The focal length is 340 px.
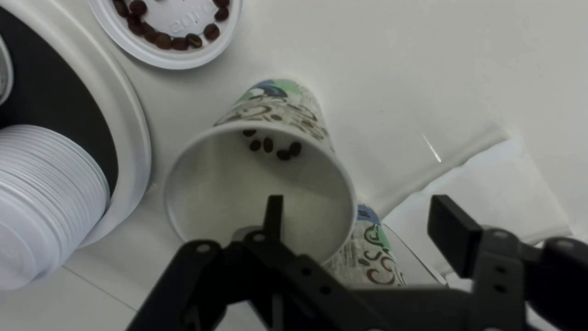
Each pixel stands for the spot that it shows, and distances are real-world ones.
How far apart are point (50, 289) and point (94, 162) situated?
21.9cm

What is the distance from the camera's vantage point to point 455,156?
260mm

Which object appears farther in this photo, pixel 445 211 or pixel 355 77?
pixel 355 77

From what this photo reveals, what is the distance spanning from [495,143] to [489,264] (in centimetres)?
19.0

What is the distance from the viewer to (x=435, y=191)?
27.6cm

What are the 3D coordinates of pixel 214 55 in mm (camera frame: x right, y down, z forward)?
(-52, -71, 215)

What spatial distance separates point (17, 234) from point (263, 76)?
0.180 meters

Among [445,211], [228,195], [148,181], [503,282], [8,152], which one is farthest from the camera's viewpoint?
[148,181]

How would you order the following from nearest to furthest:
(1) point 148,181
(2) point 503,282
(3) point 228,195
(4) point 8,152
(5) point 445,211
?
(2) point 503,282 < (5) point 445,211 < (3) point 228,195 < (4) point 8,152 < (1) point 148,181

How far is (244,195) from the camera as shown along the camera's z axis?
0.200m

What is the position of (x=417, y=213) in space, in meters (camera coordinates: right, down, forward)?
(0.104, 0.039, 0.288)

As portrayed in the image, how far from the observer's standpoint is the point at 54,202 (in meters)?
0.215

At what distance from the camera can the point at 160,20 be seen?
0.700 ft

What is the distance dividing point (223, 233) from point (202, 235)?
11mm

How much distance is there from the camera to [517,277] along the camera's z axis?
3.54 inches

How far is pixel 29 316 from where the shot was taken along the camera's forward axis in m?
0.398

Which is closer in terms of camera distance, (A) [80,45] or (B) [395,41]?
(A) [80,45]

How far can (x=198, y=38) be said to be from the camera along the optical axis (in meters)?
0.216

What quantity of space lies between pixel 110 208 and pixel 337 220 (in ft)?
0.642

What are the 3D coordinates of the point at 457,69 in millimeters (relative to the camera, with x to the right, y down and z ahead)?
(108, -66, 226)

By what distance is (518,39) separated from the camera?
0.215 m

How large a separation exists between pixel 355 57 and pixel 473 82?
3.27 inches

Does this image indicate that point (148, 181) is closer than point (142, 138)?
No
